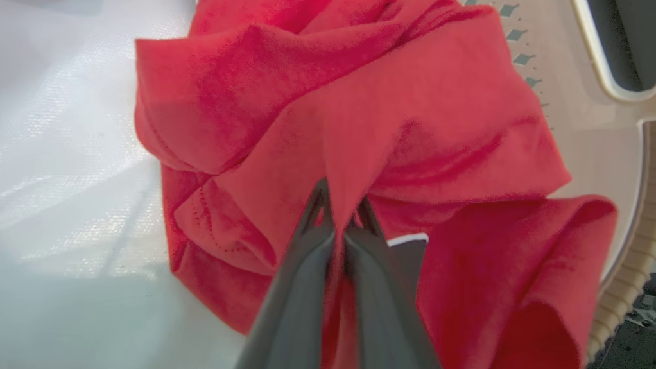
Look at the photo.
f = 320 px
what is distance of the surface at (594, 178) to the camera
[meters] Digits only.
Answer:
0.144
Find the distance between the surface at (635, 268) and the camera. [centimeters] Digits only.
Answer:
12.5
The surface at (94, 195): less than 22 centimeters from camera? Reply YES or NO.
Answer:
YES.
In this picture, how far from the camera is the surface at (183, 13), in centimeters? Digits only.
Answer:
14.6
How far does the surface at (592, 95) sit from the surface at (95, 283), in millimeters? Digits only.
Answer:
237
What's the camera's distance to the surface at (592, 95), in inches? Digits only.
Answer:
5.3
